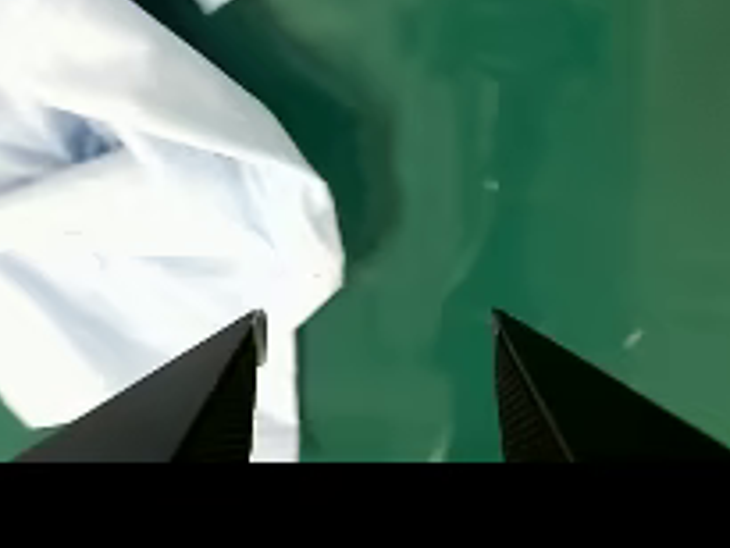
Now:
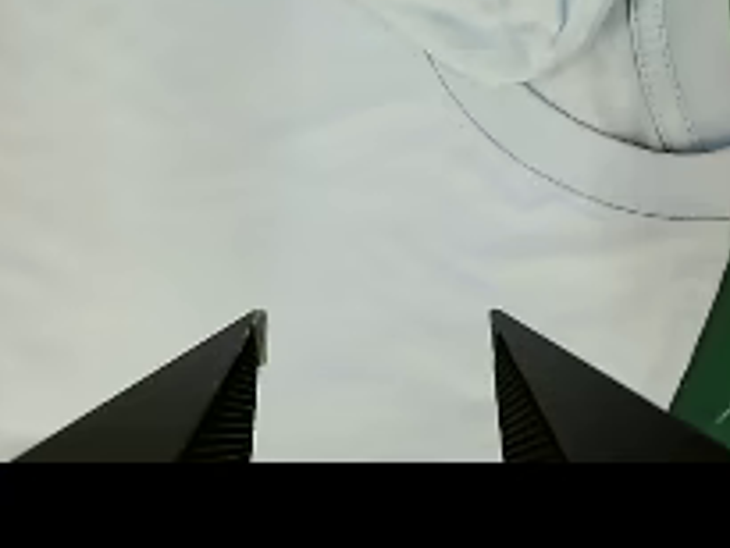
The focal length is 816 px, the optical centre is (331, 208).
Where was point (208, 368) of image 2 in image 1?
on the gripper
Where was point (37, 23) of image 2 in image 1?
out of view
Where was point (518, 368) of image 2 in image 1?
on the gripper
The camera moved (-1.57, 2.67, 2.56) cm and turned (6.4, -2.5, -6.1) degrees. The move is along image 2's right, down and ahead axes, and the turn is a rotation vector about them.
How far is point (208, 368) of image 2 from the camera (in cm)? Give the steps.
In image 1: it moves with the camera, so can't triangulate
Depth ≈ 13.7 cm
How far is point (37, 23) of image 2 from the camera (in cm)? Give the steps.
In image 1: out of view, so can't triangulate
Depth ≈ 31.4 cm
